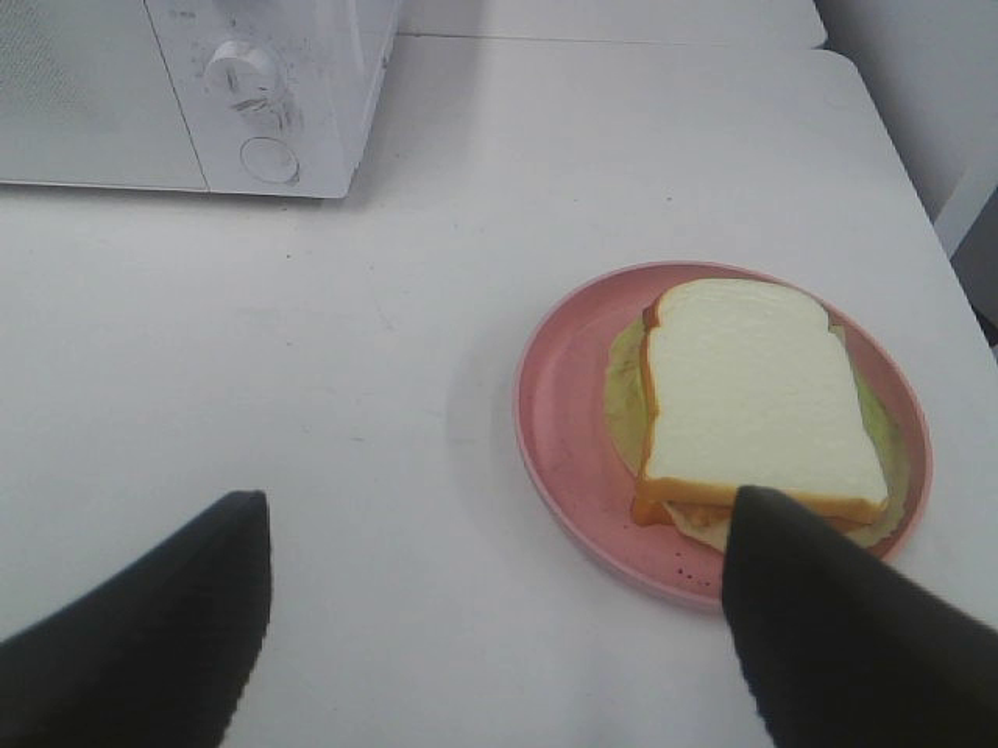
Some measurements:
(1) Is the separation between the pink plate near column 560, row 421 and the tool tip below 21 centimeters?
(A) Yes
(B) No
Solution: (B) No
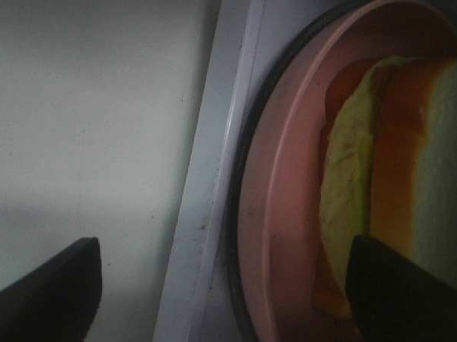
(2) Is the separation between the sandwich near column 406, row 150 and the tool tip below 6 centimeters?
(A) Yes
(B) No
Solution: (B) No
